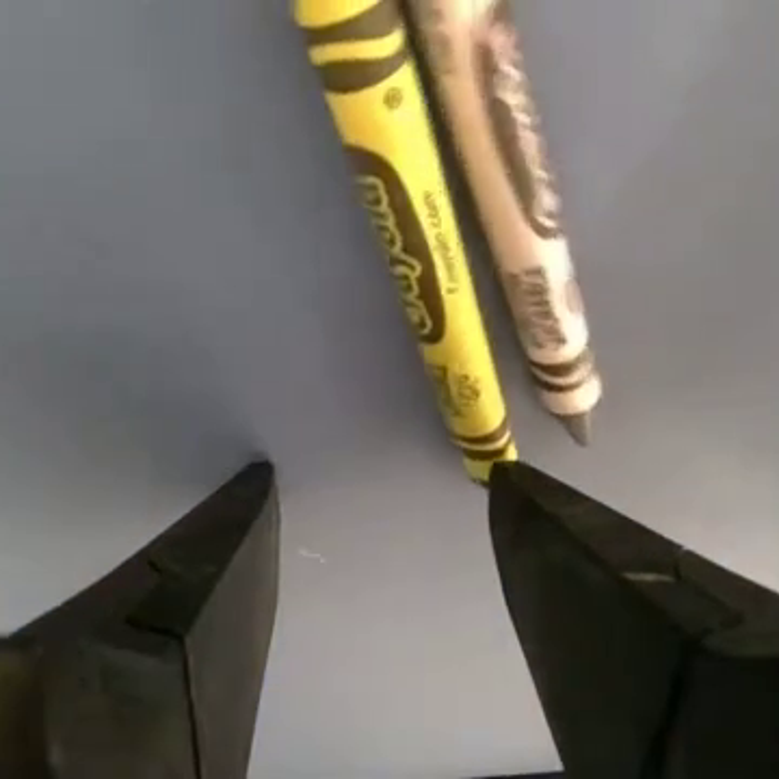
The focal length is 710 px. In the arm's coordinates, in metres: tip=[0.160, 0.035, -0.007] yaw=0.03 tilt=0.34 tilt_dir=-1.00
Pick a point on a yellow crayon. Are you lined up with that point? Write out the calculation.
Yellow crayon: at (366, 53)
Going straight down, the gripper lands at: (377, 480)
Error right in the picture ≈ -0.005 m
Error up in the picture ≈ 0.064 m
Picture right, in the arm's axes = (cos(yaw), sin(yaw)) = (cos(0.03), sin(0.03)) = (1.000, 0.030)
Picture up, in the arm's axes = (-sin(yaw), cos(yaw)) = (-0.030, 1.000)
Move = error right × picture right + error up × picture up = -0.005 × (1.000, 0.030) + 0.064 × (-0.030, 1.000) = (-0.007, 0.064) m
Goal = tip + move = (0.160, 0.035) + (-0.007, 0.064) = (0.153, 0.099) m
Length of the move = √((-0.007)² + 0.064²) = 0.064 m
Lined up (within 0.02 m)? 0.064 ≥ 0.02, so no
